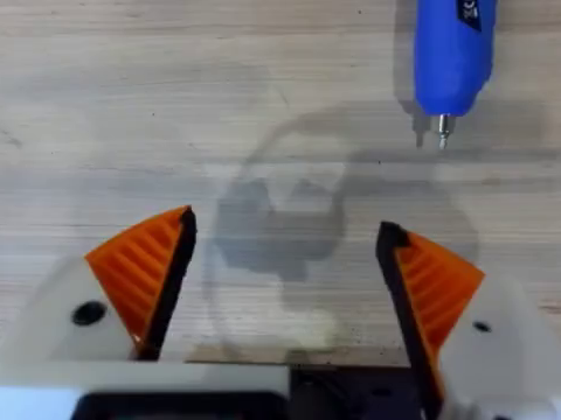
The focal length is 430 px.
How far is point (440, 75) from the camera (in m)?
0.255
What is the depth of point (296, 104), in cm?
30.1
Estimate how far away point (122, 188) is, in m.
0.316
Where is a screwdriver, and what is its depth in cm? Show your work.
Position in the image: (454, 46)
Edge pixels: (414, 71), (489, 75)
Span in the image = sqrt((489 - 414)^2 + (75 - 71)^2) = 75 px
Real span: about 4.3 cm
Distance from the camera = focal length * real span / span in the image = 430 * 4.3 / 75 = 24.7 cm
